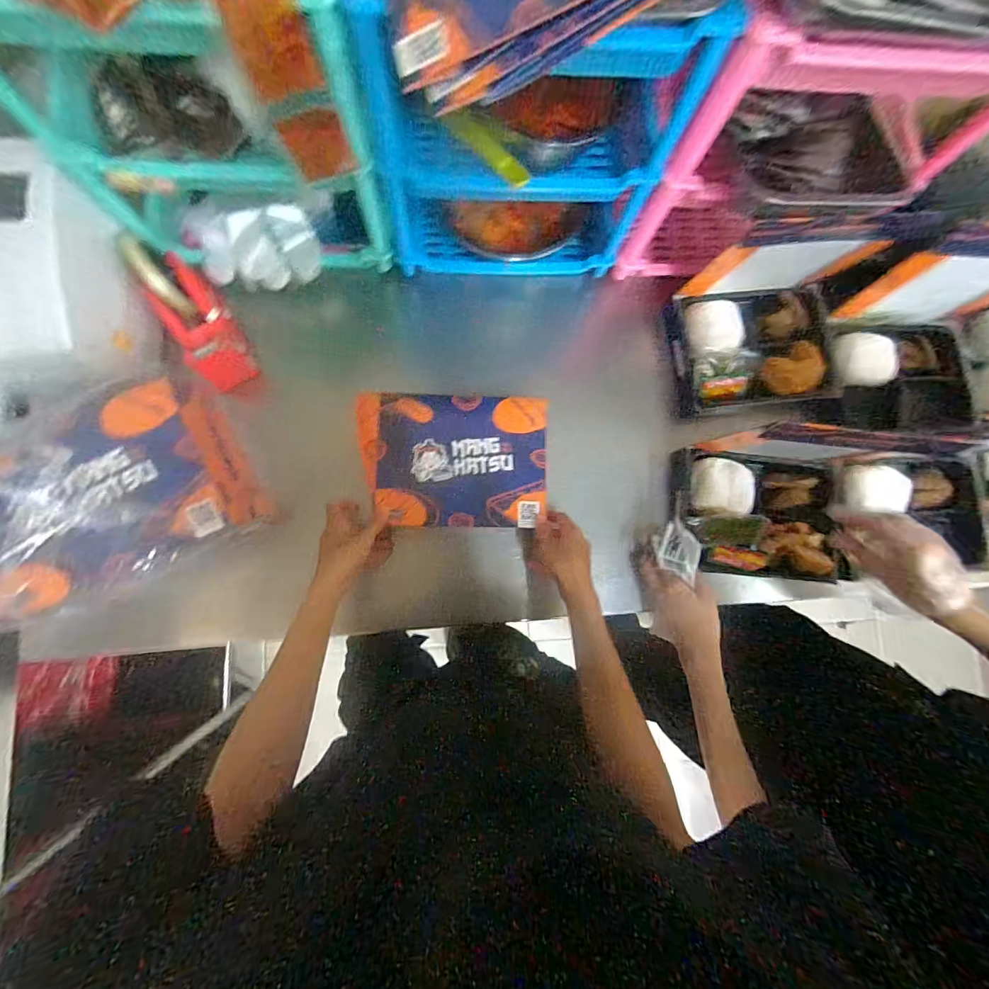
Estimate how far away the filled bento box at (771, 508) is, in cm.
58.5
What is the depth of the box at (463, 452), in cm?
55.1
